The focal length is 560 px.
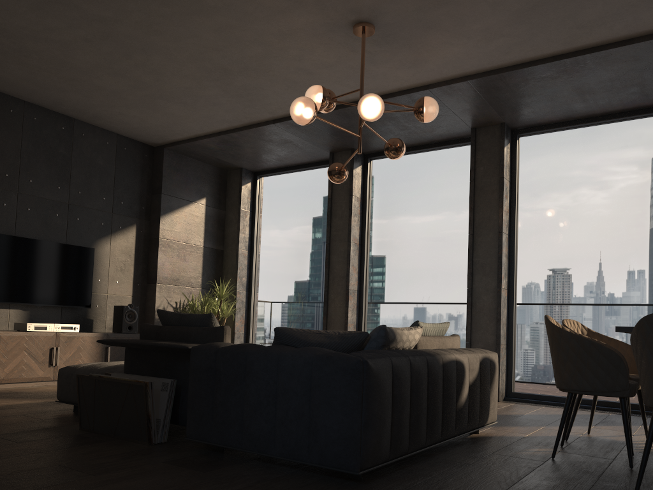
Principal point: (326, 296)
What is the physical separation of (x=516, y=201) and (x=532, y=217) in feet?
0.81

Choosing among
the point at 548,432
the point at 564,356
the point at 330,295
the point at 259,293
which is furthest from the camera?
the point at 259,293

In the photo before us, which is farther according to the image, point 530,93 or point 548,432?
point 530,93

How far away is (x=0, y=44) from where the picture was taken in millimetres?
4900

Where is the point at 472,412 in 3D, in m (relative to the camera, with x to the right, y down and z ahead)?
(0.93, 0.74, 3.58)

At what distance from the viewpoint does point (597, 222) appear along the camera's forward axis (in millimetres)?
5795

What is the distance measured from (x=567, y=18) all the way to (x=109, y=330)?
5862mm

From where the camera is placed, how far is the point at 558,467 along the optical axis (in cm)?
302

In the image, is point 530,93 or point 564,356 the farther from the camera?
point 530,93

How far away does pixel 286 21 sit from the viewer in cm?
435

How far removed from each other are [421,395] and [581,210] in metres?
3.94

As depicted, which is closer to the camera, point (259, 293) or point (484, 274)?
point (484, 274)

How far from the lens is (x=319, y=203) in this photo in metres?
7.79

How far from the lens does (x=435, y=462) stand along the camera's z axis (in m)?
3.05

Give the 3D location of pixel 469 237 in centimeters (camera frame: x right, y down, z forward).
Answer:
(158, -66, 625)

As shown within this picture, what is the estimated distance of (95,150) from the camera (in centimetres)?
686

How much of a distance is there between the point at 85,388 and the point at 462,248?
4.51 m

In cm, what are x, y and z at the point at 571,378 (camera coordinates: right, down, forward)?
(141, 47, 323)

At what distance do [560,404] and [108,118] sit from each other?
19.5 feet

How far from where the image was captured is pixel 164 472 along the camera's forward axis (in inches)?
103

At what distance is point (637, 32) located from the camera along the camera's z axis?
4314 mm

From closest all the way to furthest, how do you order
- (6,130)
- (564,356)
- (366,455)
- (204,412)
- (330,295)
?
(366,455) → (204,412) → (564,356) → (6,130) → (330,295)

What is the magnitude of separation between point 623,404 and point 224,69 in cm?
429
